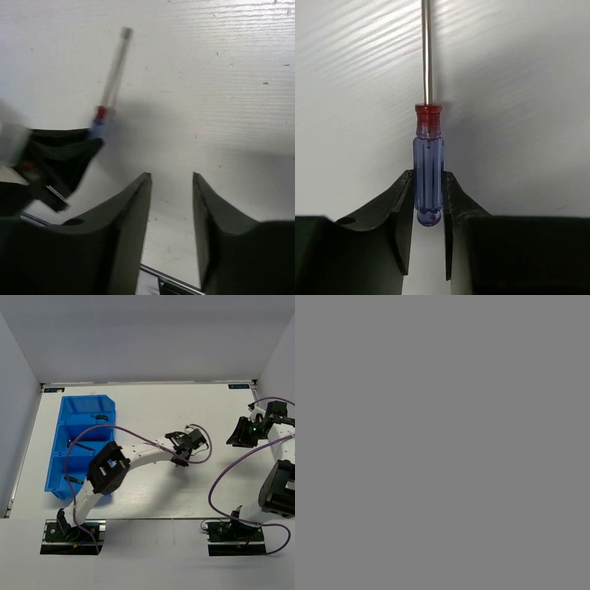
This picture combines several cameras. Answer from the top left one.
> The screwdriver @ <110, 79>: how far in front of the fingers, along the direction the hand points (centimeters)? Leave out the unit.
17.0
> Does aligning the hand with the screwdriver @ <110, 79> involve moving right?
nope
